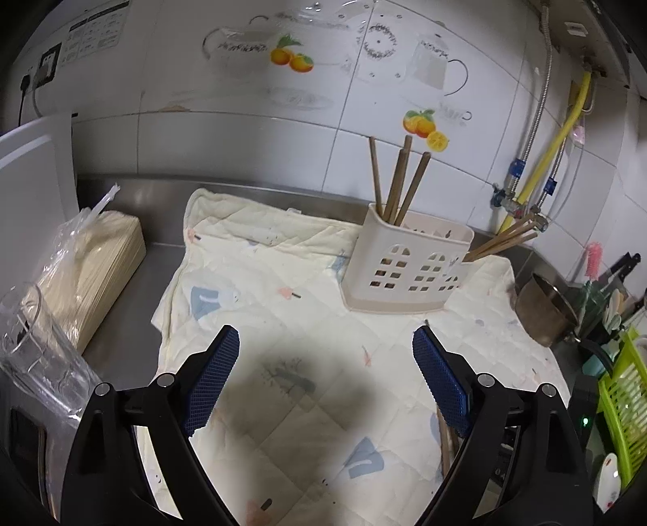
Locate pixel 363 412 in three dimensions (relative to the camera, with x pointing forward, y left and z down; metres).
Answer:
(0.228, -0.040, 0.161)

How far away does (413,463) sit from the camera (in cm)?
18.1

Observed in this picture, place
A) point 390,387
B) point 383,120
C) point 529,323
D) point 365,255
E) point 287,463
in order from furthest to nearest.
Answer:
1. point 529,323
2. point 383,120
3. point 365,255
4. point 390,387
5. point 287,463

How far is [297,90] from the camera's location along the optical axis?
0.298m

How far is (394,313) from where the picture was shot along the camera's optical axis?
0.367m

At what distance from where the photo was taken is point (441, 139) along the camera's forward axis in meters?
0.368

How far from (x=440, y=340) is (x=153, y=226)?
50.7cm

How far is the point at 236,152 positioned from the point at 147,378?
332 millimetres

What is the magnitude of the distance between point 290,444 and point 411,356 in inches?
7.77

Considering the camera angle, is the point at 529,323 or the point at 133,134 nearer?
the point at 133,134

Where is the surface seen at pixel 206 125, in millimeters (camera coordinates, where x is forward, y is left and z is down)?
(304, 181, -206)

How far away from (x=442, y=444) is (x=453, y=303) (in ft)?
0.925

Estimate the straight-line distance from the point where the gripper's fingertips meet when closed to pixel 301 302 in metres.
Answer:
0.214

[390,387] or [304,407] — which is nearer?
[304,407]

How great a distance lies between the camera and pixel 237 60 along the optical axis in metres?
0.252

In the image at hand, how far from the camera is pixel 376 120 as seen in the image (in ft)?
1.116

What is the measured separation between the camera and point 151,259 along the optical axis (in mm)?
336

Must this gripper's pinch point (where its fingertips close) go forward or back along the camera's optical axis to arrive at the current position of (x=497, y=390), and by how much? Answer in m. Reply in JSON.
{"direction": "back", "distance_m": 0.070}

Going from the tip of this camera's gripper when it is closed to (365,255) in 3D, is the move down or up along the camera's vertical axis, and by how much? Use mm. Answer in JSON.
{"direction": "up", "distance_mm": 43}

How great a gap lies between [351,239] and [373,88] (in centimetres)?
25.0

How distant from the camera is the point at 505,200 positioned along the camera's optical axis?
419 millimetres

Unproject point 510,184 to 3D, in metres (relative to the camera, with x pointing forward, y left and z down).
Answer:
(0.405, -0.395, -0.165)

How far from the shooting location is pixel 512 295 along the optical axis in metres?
0.514

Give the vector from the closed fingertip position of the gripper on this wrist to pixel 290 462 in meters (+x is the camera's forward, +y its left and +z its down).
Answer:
(0.037, 0.031, 0.145)

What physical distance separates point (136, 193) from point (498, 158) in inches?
27.07

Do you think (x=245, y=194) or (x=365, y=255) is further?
(x=245, y=194)

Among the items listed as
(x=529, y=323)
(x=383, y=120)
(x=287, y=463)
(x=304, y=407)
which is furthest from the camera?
(x=529, y=323)
